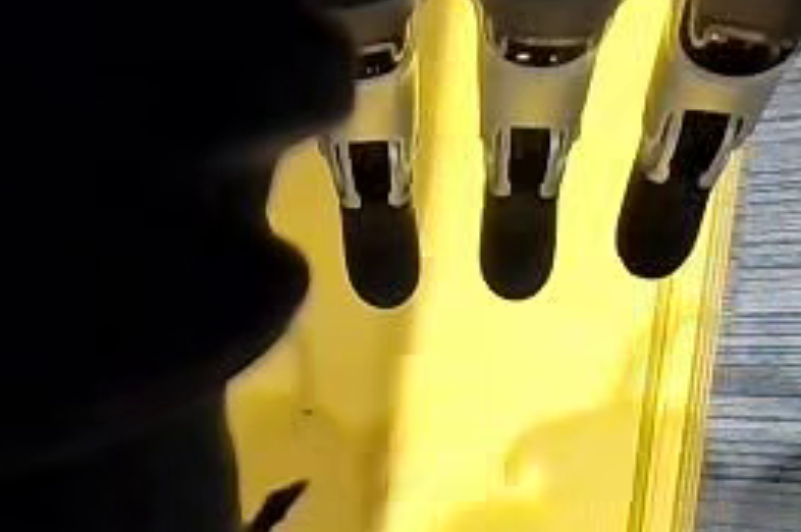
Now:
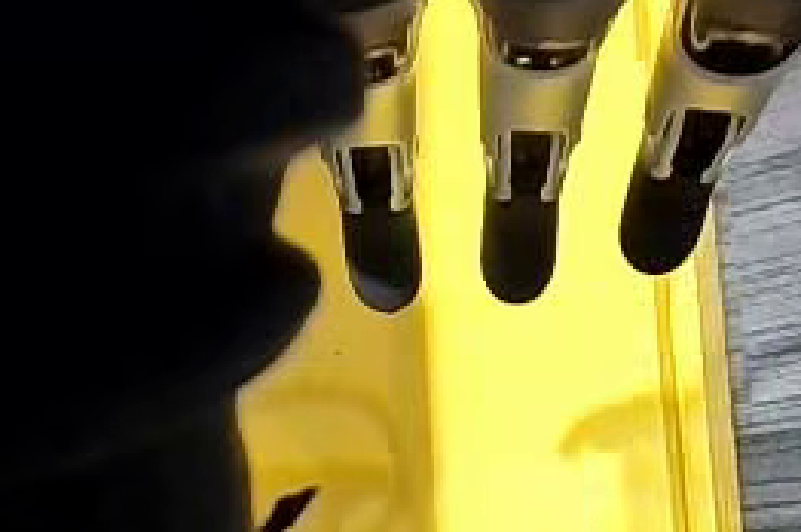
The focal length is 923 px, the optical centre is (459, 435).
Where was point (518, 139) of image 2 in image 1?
on the gripper
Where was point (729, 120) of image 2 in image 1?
on the gripper
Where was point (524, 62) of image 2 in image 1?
on the gripper
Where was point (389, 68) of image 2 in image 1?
on the gripper
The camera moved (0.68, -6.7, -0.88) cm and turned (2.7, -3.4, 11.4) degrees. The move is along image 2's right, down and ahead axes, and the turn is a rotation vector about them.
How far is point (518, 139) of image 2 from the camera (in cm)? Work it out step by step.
In image 1: it moves with the camera, so can't triangulate
Depth ≈ 13.8 cm
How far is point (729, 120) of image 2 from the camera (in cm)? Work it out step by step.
In image 1: it moves with the camera, so can't triangulate
Depth ≈ 12.4 cm
